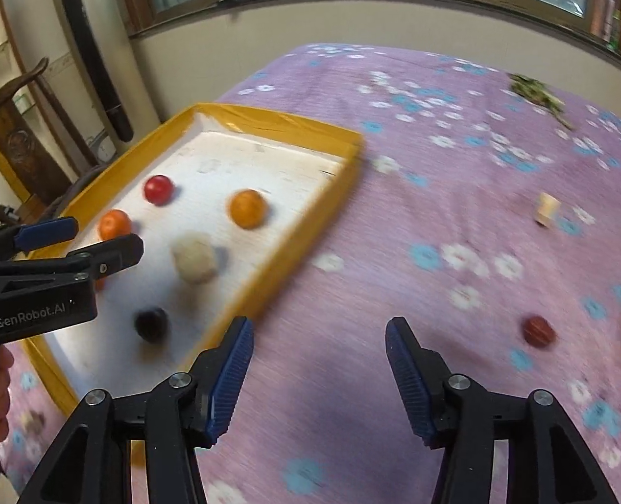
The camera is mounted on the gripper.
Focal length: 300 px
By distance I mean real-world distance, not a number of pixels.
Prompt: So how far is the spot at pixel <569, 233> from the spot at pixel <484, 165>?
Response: Roughly 11.4cm in a straight line.

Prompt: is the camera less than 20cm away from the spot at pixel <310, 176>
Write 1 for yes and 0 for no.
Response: 0

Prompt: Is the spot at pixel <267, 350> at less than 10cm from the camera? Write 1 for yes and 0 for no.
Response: 0

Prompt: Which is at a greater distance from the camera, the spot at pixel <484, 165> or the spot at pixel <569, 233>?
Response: I'd go with the spot at pixel <484, 165>.

